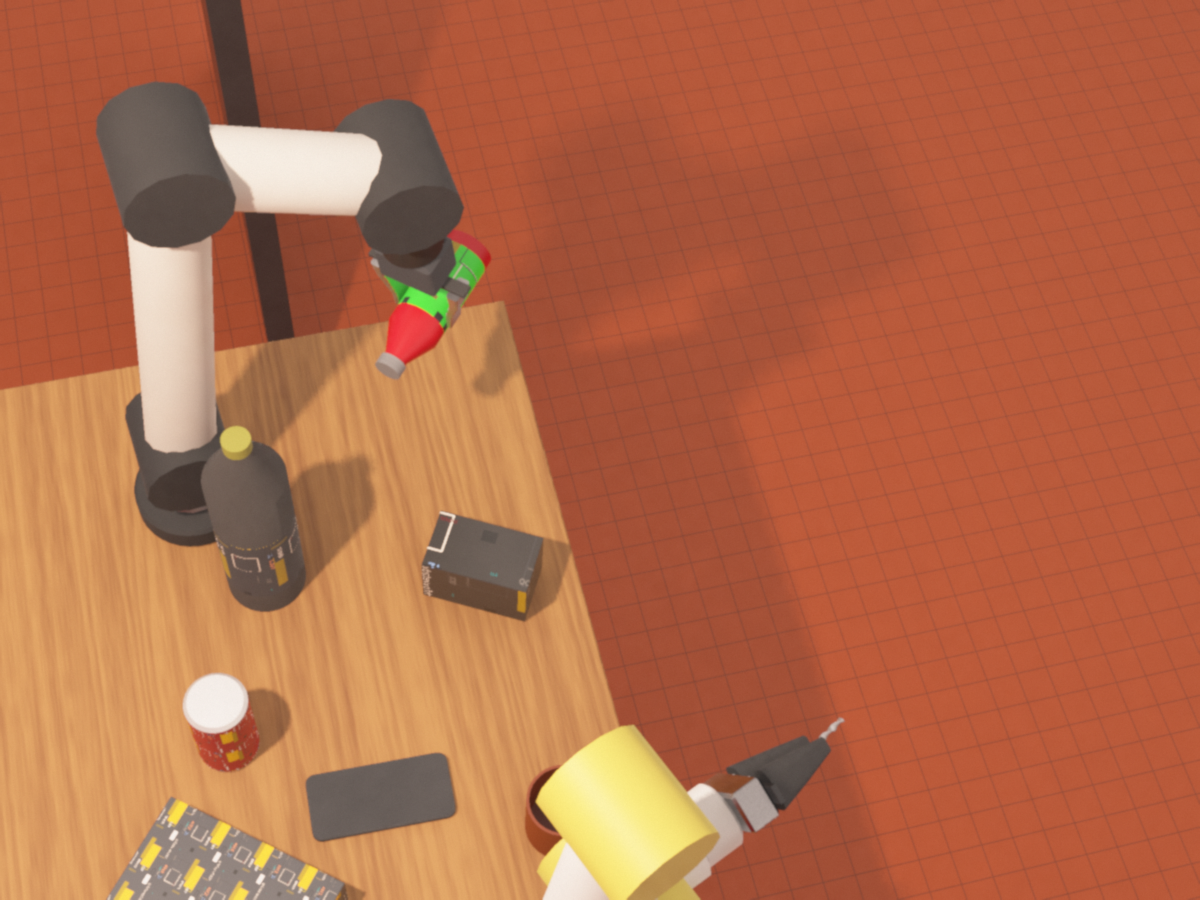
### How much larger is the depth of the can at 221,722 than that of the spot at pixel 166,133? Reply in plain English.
The can at 221,722 is more remote from the camera than the spot at pixel 166,133 by 28 centimetres.

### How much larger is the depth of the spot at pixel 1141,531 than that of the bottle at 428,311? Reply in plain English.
The spot at pixel 1141,531 is more remote from the camera than the bottle at 428,311 by 124 centimetres.

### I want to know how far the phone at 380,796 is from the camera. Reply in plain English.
The distance from the camera to the phone at 380,796 comes out to 200 centimetres.

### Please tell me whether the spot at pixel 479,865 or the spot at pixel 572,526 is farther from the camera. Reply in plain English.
Of the spot at pixel 479,865 and the spot at pixel 572,526, the more remote from the camera is the spot at pixel 572,526.

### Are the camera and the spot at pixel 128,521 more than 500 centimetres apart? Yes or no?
No.

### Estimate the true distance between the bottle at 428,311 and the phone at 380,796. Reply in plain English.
The phone at 380,796 lies at a distance from the bottle at 428,311 of about 52 centimetres.

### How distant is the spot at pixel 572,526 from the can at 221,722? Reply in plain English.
A straight line from the can at 221,722 to the spot at pixel 572,526 would be 132 centimetres long.

